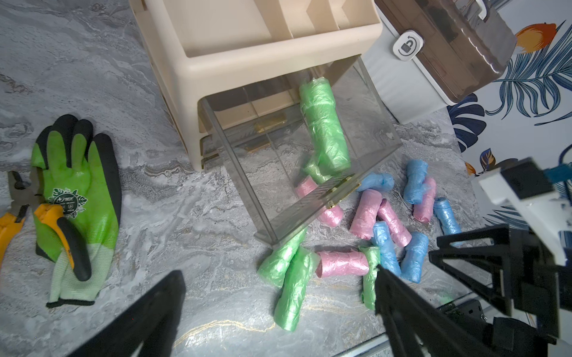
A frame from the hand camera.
From the wrist camera view, is the green roll at (307, 259) on the gripper's left side? (yes/no)
no
Which way, up or down in its own camera frame, should the end effector shift to point directly at the pale-green crinkly plastic roll at (316, 95)?
up
Tell me which way, left or right, the TCP should go for the pale-green crinkly plastic roll at (316, 95).
right
Do I correct left or right to get aligned with the green work glove?
left
Quick one: depth of the green roll at (307, 259) in inches? Number only.
13.4
if the hand moves 3 inches straight ahead, does it still fall short of the green work glove
(yes/no)
yes
The pale-green crinkly plastic roll at (316, 95) — how far ahead of the fingertips along the approach axis in inches? Number only.
7.0
